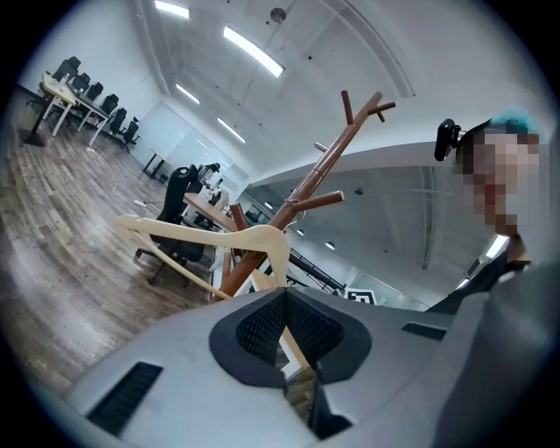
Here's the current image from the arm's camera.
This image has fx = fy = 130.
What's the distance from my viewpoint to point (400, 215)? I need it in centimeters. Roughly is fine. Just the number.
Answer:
266
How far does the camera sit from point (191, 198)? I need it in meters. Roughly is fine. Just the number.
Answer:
1.65
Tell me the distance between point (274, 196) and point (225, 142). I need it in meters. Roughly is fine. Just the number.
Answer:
3.33
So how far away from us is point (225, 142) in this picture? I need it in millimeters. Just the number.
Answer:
4694
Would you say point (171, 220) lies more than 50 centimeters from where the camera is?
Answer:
Yes.
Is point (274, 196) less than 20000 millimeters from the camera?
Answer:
Yes.
